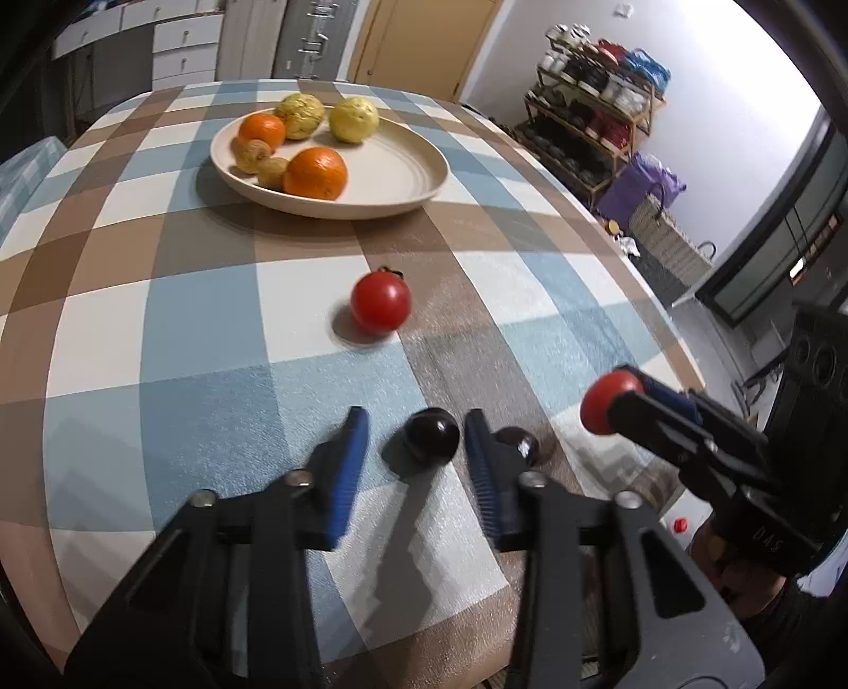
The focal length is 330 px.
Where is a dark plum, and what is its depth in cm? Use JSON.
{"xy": [431, 435], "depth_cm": 11.9}
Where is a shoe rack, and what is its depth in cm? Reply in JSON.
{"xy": [599, 106], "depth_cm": 118.1}
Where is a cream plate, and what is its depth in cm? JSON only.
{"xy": [403, 175], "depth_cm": 26.7}
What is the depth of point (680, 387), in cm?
24.2
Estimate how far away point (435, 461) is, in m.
0.121
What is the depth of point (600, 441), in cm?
17.1
